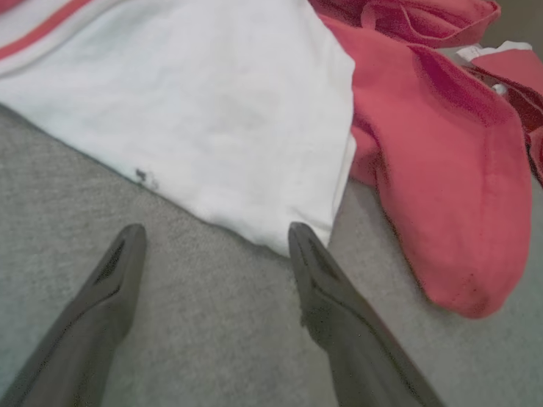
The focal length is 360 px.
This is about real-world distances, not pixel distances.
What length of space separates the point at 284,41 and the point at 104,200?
0.106 m

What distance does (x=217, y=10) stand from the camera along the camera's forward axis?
149mm

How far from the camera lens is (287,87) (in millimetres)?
153

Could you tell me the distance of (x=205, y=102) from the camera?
0.133m

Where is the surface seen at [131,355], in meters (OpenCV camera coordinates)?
(-0.037, 0.040, 0.090)

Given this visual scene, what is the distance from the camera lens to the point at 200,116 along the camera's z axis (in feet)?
0.430

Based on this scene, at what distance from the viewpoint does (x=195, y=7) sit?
0.469 ft

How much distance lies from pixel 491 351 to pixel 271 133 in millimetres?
150

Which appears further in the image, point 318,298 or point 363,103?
point 363,103

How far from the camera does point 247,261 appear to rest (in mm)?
126

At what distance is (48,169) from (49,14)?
0.178ft

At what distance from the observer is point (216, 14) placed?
0.484 ft

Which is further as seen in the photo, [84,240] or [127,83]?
[127,83]

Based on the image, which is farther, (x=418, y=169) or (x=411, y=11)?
(x=411, y=11)

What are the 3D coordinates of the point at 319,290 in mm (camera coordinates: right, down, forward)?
(11, 20, 85)

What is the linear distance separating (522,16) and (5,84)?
0.840m

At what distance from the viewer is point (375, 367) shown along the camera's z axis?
0.226ft

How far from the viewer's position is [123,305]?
0.078m

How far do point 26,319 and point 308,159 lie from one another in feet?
0.358

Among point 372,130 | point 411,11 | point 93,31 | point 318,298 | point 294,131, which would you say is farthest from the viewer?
point 411,11

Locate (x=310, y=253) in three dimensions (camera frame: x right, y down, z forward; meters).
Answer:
(0.010, 0.013, 0.096)

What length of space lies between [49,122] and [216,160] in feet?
0.186

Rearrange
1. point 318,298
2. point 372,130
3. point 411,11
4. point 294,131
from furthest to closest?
point 411,11
point 372,130
point 294,131
point 318,298
